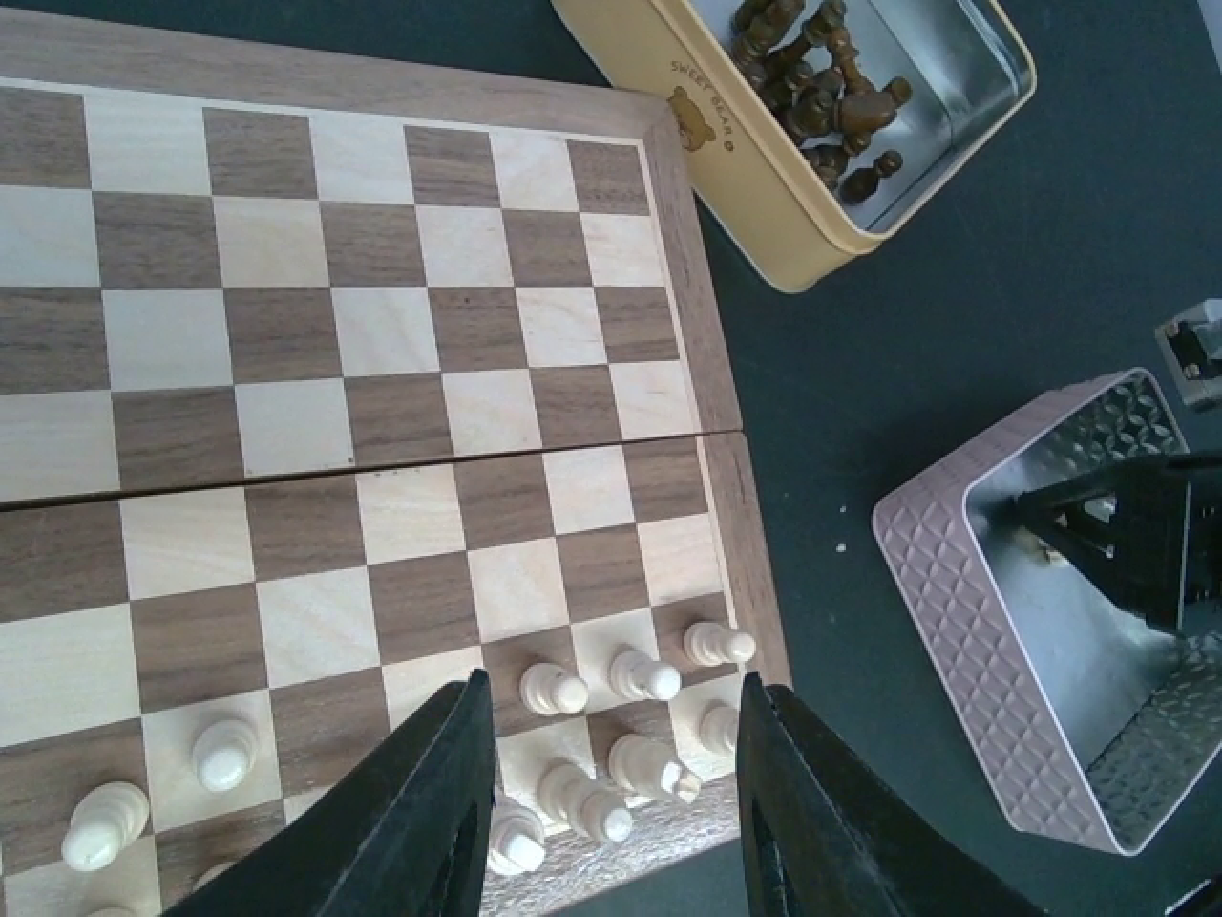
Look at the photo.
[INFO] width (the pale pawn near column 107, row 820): 2.3 centimetres
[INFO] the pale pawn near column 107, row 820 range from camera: 17.1 centimetres
